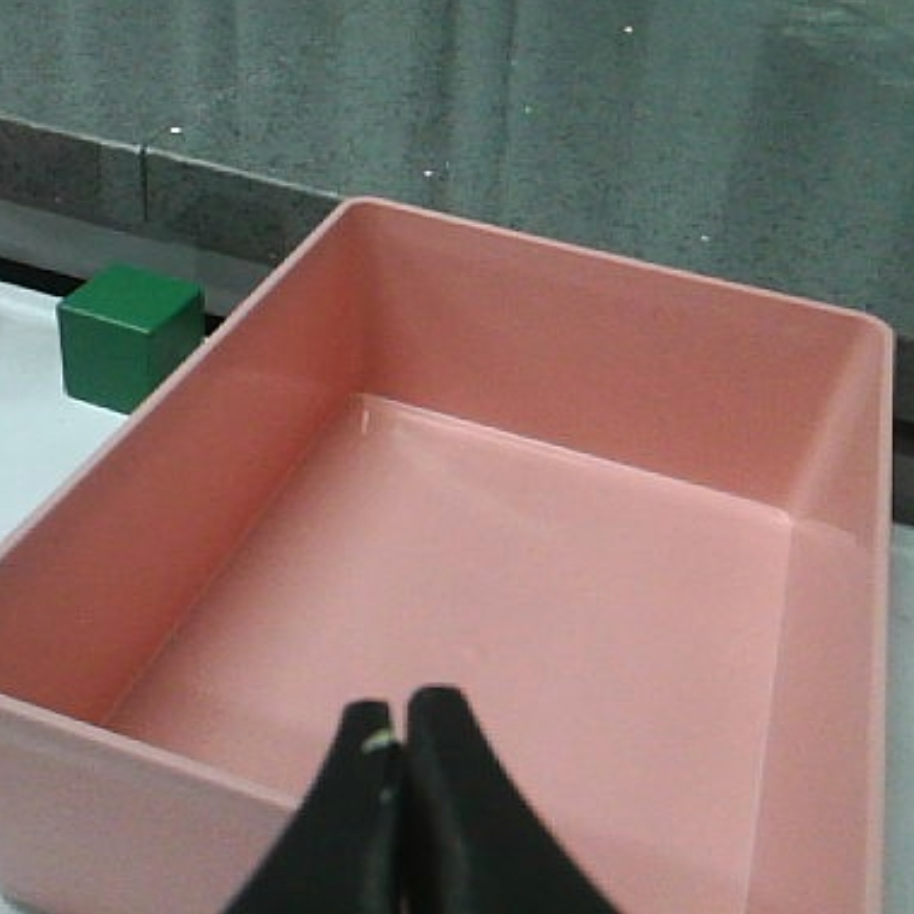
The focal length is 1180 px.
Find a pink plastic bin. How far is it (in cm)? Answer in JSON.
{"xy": [565, 483], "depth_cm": 54.2}
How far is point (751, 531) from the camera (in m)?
0.53
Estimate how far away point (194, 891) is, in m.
0.31
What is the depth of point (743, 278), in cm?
53.2
